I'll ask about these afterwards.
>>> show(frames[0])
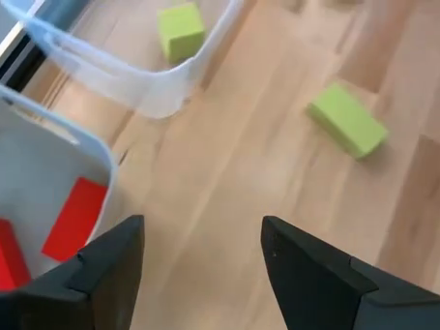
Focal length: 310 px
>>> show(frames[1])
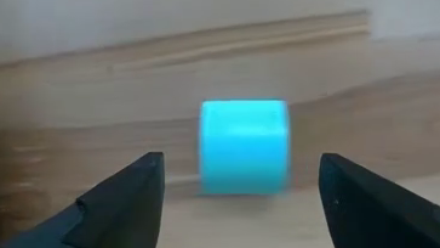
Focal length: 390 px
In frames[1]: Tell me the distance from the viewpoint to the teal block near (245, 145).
13.0 centimeters.

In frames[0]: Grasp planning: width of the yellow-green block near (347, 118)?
3.5 centimeters.

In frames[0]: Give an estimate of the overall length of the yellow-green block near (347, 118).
6.1 centimeters.

